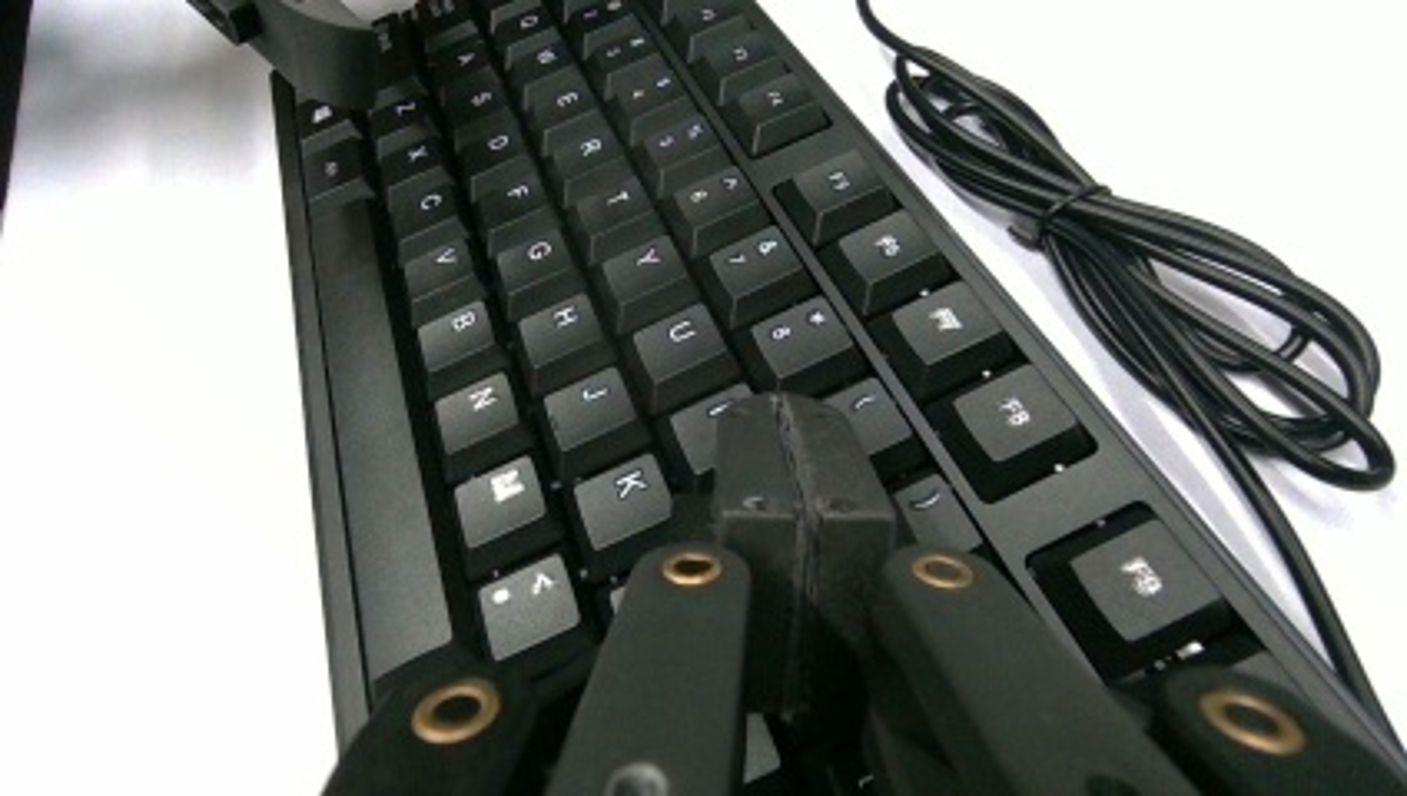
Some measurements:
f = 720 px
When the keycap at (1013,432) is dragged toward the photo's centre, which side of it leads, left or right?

Left

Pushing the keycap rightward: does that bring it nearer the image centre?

No

